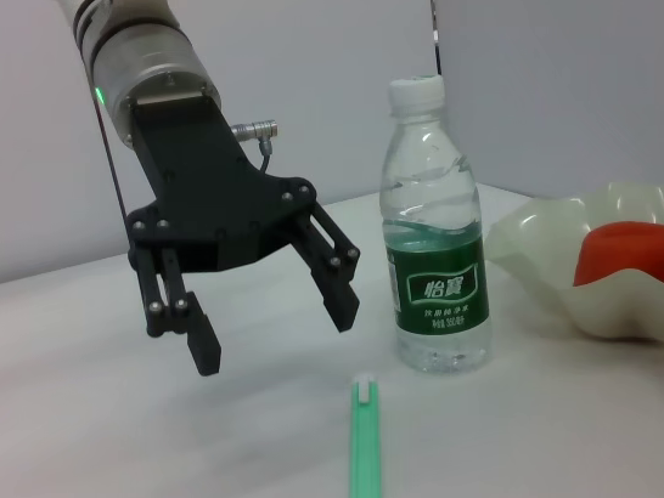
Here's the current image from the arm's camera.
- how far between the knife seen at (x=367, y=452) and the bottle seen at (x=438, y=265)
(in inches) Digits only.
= 4.6
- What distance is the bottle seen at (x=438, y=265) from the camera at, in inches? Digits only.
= 16.8
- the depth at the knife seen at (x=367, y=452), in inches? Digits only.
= 14.7
